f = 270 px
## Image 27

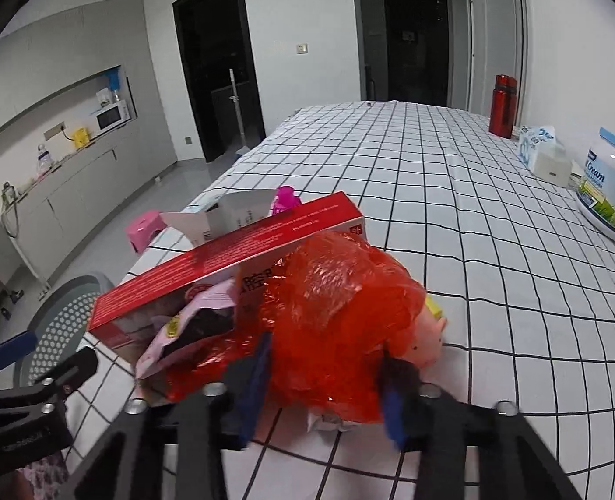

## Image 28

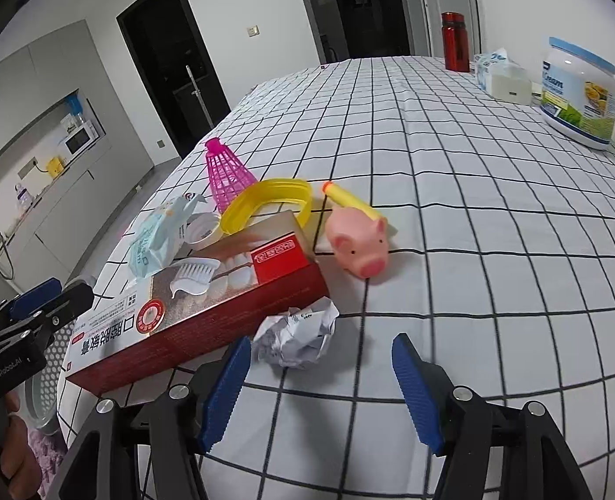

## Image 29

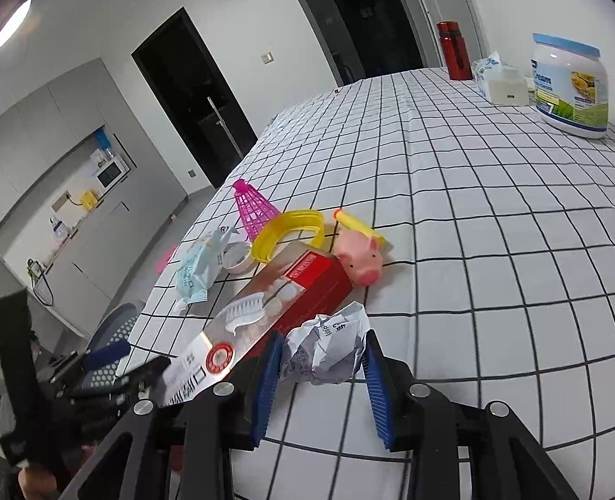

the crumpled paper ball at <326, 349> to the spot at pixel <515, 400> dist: 112 millimetres
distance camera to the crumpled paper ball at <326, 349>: 103 millimetres
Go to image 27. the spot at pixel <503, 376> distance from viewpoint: 131 millimetres
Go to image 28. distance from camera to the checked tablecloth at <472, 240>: 159 millimetres
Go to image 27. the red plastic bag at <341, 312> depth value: 94 millimetres
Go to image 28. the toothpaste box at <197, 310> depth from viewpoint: 131 millimetres
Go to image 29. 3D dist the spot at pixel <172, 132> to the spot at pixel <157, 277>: 1622 millimetres
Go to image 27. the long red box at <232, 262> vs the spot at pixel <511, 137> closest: The long red box at <232, 262>
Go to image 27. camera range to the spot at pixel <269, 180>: 387 millimetres
